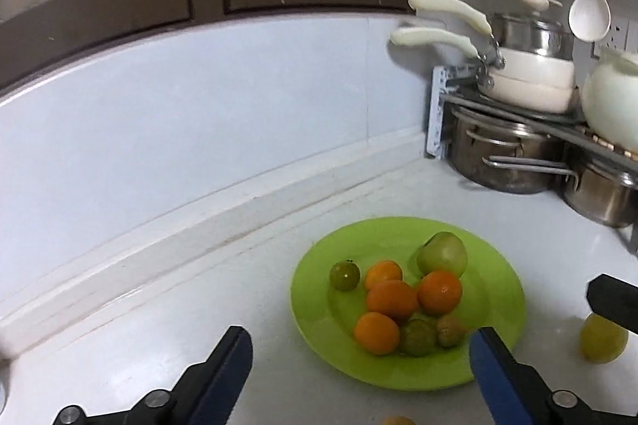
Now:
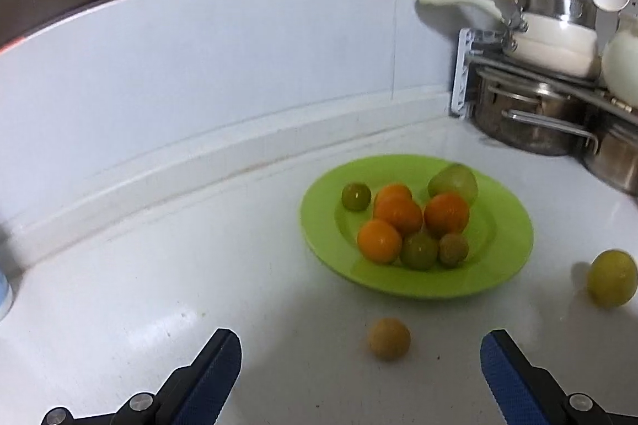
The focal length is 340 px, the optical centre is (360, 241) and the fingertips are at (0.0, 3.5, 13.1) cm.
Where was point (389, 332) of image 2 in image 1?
out of view
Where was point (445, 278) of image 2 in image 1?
[444, 361]
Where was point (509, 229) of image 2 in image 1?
[499, 293]
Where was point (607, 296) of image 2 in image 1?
[598, 355]
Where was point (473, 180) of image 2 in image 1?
[462, 247]
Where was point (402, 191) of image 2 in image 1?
[393, 272]
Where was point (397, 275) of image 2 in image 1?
[398, 367]
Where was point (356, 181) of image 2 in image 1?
[343, 259]
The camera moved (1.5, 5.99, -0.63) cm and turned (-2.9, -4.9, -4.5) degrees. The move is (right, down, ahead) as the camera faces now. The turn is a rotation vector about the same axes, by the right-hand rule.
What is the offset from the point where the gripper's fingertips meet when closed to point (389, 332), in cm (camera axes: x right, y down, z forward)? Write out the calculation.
Match in image 1: out of view, so can't triangulate
Depth: about 20.7 cm
Right of the camera: about 1.8 cm
Down from the camera: about 5.7 cm
Offset = (right, down, depth) - fingertips = (1.8, 5.7, 20.7) - (0.0, 3.5, 13.1) = (1.8, 2.2, 7.6) cm
Would closing now pinch that exact spot? no
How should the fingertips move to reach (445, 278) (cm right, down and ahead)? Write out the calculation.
Match in image 1: (444, 361)
Lens distortion: too large to triangulate
Depth: about 25.5 cm
Right of the camera = (x - centre x) * depth / focal length = (445 - 360) * 25.5 / 340 = 6.4 cm
Down from the camera = (y - centre y) * depth / focal length = (278 - 241) * 25.5 / 340 = 2.8 cm
Offset = (right, down, depth) - fingertips = (6.4, 2.8, 25.5) - (0.0, 3.5, 13.1) = (6.4, -0.7, 12.4) cm
Would closing now pinch that exact spot? no
